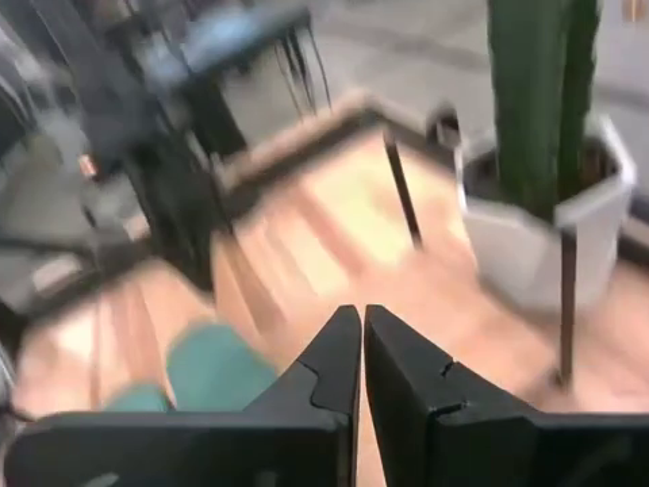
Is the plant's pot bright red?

No, it's white.

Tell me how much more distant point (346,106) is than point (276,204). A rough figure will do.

0.15 metres

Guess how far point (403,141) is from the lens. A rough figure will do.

0.74 metres

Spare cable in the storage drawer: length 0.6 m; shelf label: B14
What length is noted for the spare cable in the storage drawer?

0.6 m

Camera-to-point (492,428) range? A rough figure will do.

0.04 metres

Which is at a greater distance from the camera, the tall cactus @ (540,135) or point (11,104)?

Point (11,104)

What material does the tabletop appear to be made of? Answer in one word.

Wood

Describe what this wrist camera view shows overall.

A black two-fingered gripper reaches in from the bottom edge over a light wooden tabletop with a dark border. A green plant stands in a white angular pot on the right, and rounded teal shapes are at the lower left. Dark, blurry equipment fills the upper left, and the whole image is soft with motion blur.

